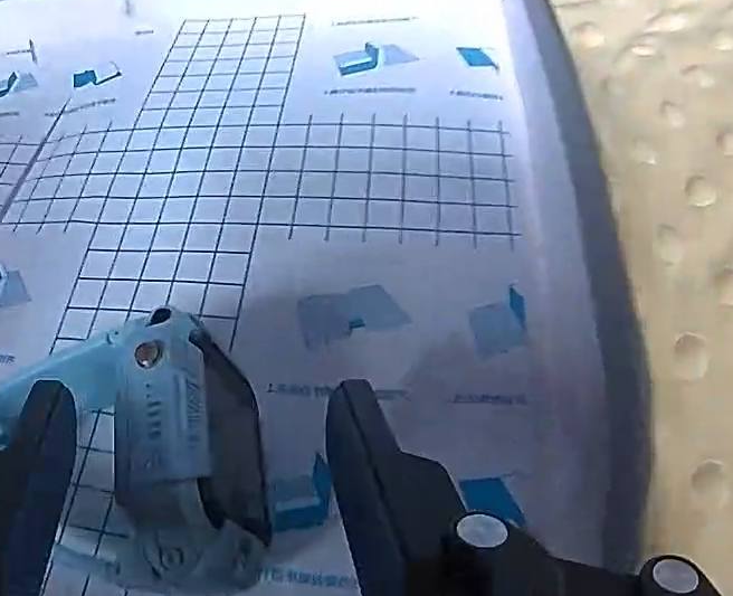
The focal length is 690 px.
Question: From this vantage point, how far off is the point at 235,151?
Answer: Approximately 20.4 cm.

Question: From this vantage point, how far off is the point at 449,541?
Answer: Approximately 8.2 cm.

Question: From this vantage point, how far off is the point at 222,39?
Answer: Approximately 23.9 cm.

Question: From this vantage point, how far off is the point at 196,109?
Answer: Approximately 21.8 cm.

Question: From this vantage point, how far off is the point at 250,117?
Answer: Approximately 21.3 cm.

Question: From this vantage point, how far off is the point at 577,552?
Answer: Approximately 12.2 cm.

